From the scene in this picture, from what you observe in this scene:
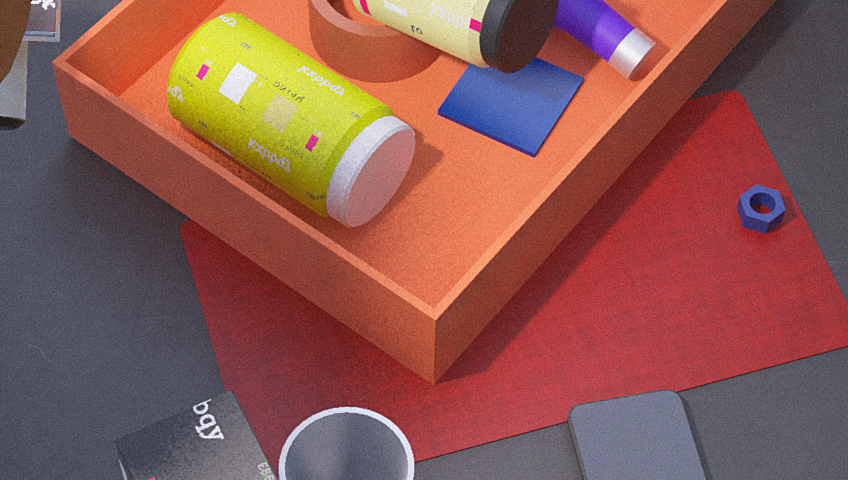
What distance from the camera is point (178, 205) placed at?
3.871 ft

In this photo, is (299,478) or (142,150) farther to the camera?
(142,150)

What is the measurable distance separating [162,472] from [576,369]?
0.321 metres

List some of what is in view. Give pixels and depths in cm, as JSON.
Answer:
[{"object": "tile", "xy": [512, 103], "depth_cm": 122.6}, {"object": "jar", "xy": [290, 119], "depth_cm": 112.9}]

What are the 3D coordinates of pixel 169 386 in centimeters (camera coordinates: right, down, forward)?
(-15.2, 8.8, 111.6)

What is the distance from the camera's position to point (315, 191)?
1.129 metres

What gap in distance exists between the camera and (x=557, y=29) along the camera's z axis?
1268 mm

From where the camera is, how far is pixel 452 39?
1.138 metres

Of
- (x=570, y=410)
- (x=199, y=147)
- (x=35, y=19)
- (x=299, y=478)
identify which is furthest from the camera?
(x=199, y=147)

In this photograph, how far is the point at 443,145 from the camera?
3.977ft

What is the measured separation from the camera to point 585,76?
124.5 centimetres

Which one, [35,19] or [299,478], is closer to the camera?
[35,19]

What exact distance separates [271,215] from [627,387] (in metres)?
0.236

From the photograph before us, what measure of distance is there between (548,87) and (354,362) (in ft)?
0.788

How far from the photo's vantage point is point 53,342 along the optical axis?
3.713 ft

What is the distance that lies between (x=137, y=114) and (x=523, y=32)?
240 mm

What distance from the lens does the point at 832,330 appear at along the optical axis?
1.142 meters

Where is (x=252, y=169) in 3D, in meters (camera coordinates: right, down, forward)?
(-0.107, -0.044, 1.166)
